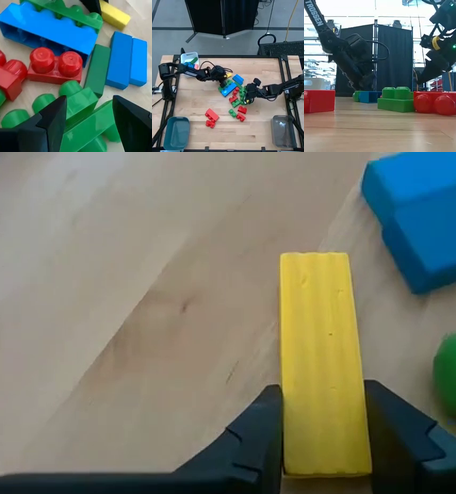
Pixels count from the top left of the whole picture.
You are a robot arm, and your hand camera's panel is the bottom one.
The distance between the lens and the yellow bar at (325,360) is 10 cm.
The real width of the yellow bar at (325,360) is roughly 2 cm.
